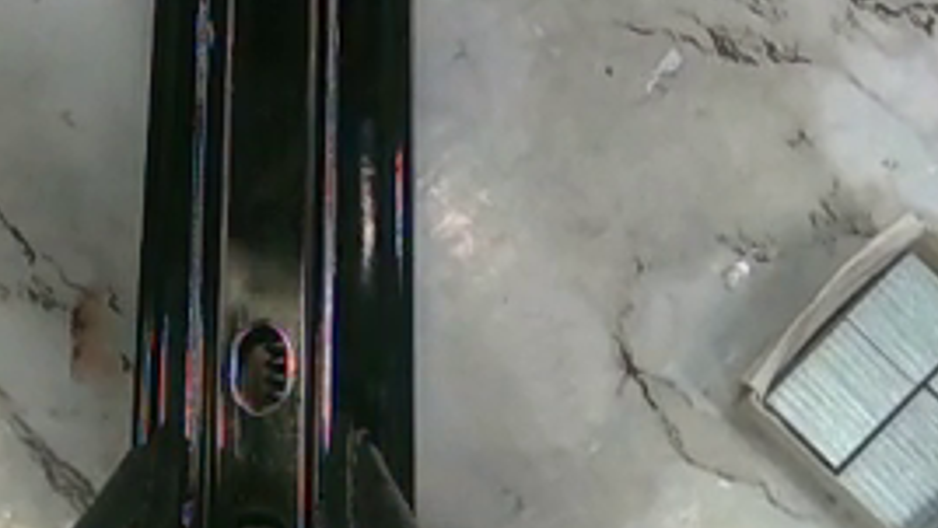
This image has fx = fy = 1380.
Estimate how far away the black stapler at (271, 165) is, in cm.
15.0
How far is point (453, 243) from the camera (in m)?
0.179
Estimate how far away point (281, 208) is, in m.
0.147
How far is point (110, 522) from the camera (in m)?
0.120
